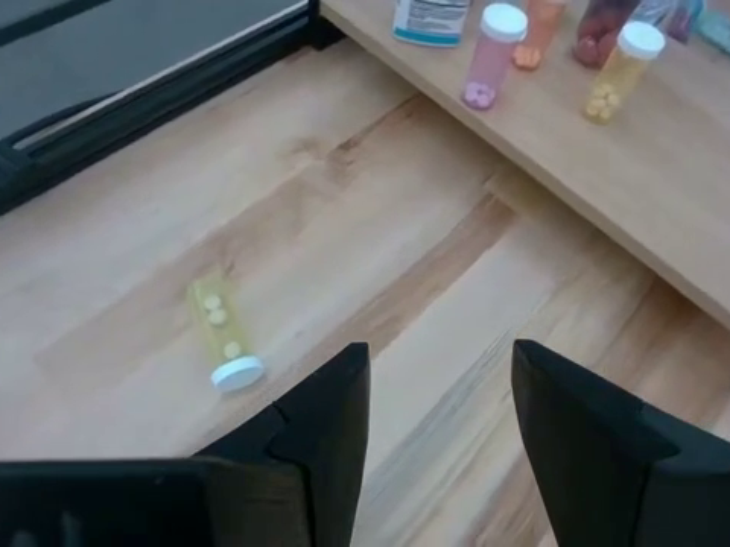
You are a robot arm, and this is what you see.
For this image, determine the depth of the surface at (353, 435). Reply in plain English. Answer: The camera sees the surface at (353, 435) at a depth of 8.3 cm.
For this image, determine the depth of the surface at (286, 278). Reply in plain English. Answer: The camera sees the surface at (286, 278) at a depth of 31.0 cm.
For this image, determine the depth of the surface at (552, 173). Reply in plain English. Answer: The camera sees the surface at (552, 173) at a depth of 30.6 cm.
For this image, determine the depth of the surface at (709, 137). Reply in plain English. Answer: The camera sees the surface at (709, 137) at a depth of 33.2 cm.
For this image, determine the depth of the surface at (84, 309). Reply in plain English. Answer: The camera sees the surface at (84, 309) at a depth of 29.3 cm.
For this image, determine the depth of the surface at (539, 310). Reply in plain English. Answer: The camera sees the surface at (539, 310) at a depth of 31.1 cm.
